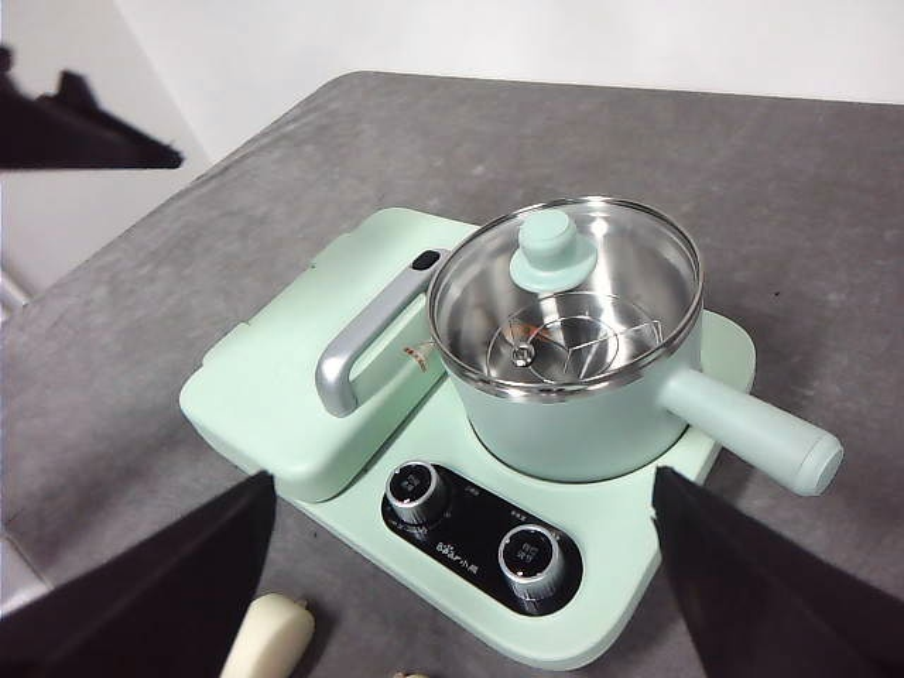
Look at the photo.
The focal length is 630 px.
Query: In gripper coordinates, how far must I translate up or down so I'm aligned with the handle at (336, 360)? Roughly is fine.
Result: The gripper should go 9 cm down.
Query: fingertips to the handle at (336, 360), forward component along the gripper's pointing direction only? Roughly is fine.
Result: 27 cm from the fingertips.
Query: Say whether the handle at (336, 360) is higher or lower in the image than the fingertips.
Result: In the image, the handle at (336, 360) appears higher than the fingertips.
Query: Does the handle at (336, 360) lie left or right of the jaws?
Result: The answer is left.
